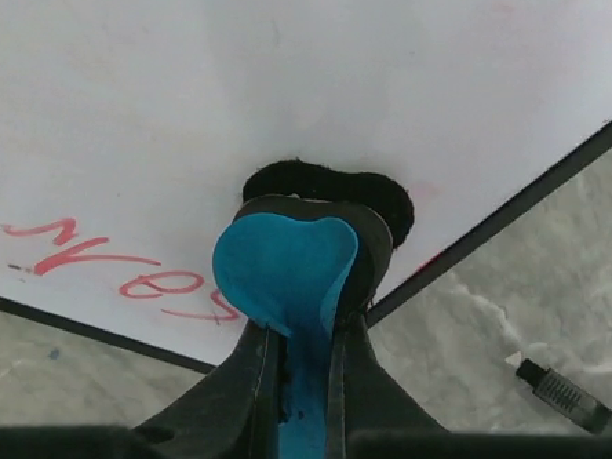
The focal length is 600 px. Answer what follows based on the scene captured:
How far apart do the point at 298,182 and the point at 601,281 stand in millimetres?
189

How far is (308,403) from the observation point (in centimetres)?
12.2

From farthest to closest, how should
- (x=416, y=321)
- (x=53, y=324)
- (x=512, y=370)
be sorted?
(x=512, y=370) → (x=416, y=321) → (x=53, y=324)

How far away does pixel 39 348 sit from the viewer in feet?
0.606

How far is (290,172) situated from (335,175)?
0.010 metres

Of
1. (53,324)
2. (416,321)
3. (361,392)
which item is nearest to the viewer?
(361,392)

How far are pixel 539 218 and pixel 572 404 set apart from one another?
78mm

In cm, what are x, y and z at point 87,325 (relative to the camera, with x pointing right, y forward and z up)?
(-6.6, 18.4, -2.9)

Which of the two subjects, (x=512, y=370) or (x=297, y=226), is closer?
(x=297, y=226)

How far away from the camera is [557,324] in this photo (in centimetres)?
26.0

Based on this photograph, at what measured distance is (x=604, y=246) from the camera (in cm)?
25.9

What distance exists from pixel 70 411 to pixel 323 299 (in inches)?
4.56

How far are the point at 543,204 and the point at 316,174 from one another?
0.468 ft

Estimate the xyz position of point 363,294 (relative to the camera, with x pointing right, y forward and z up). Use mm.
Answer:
(12, 123, -13)

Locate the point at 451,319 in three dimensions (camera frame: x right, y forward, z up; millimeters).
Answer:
(59, 238, -36)

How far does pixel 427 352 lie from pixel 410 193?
11.6 centimetres

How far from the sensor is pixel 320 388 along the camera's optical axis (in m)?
0.121

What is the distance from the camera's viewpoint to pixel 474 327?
24.3 cm

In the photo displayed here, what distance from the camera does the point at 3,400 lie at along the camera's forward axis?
0.185 meters

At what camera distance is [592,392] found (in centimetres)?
27.9

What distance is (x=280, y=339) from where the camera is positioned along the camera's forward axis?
12.2 centimetres

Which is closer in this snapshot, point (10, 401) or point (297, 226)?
point (297, 226)

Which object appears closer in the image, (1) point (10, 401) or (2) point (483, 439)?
(2) point (483, 439)
